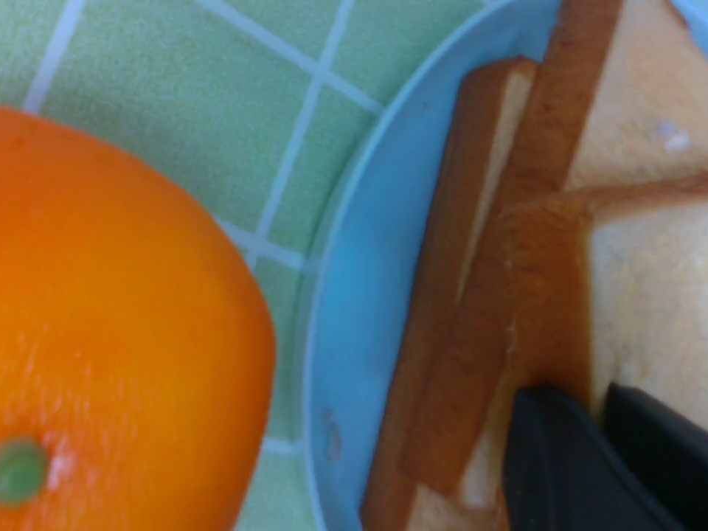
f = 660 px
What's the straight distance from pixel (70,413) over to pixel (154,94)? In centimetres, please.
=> Around 7.6 cm.
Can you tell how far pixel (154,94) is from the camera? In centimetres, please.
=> Around 12.7 cm.
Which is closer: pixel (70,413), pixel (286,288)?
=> Pixel (70,413).
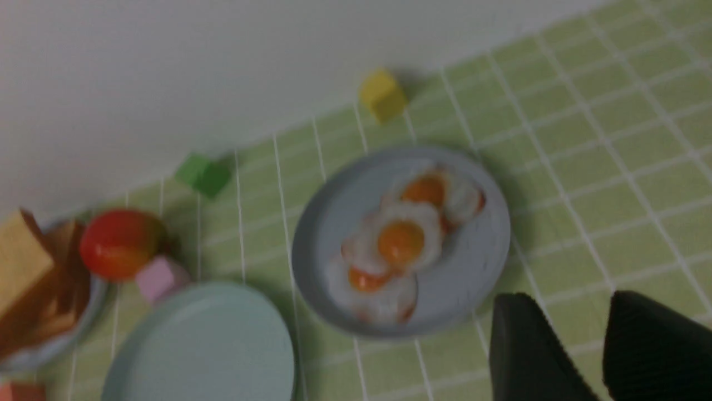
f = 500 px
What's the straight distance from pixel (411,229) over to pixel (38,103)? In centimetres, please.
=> Around 40.1 cm.
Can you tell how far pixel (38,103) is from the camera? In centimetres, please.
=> Around 51.7 cm.
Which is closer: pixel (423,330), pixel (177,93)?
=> Pixel (423,330).
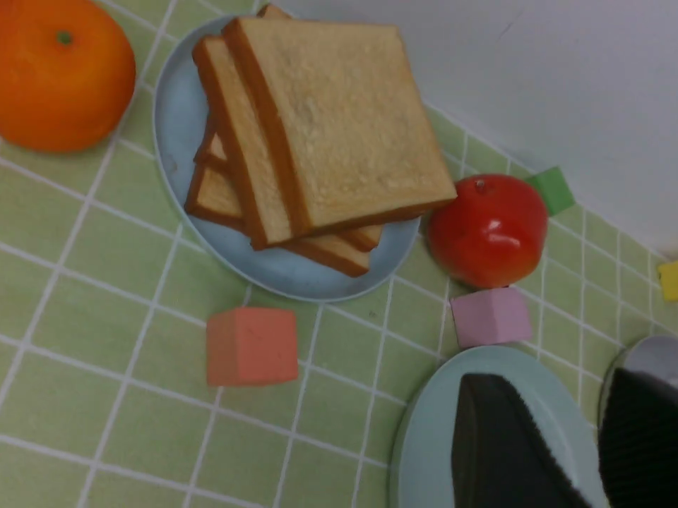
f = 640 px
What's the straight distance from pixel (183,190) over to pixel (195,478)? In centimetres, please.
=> Around 15.1 cm.
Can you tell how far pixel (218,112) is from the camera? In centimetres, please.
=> Around 32.8 cm.
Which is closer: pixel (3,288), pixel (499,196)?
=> Pixel (3,288).
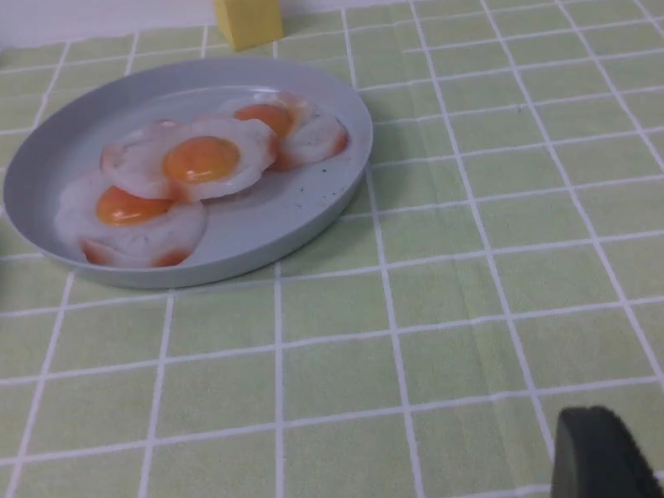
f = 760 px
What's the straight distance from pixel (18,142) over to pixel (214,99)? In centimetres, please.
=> Around 11.8 cm.
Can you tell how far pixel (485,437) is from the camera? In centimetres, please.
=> Around 27.3 cm.
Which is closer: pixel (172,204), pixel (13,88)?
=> Pixel (172,204).
